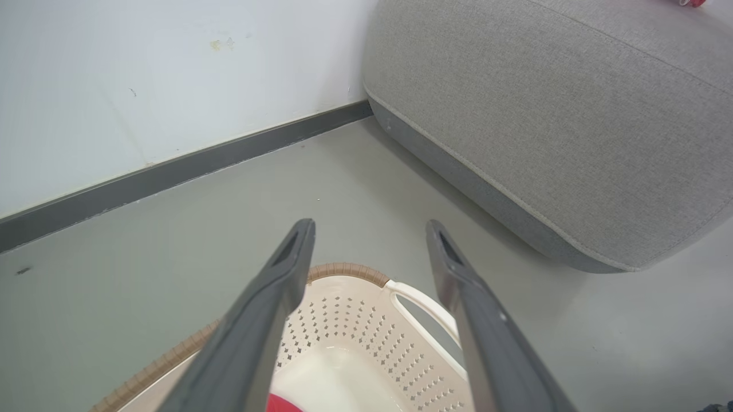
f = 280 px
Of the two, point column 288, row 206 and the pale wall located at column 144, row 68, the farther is point column 288, row 206.
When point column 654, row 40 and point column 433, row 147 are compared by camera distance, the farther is point column 433, row 147.
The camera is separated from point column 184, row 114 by 0.411 meters.
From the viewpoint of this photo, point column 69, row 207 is 0.380 meters away.
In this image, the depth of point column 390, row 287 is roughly 0.250 meters.
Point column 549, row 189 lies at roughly 0.353 meters from the camera.
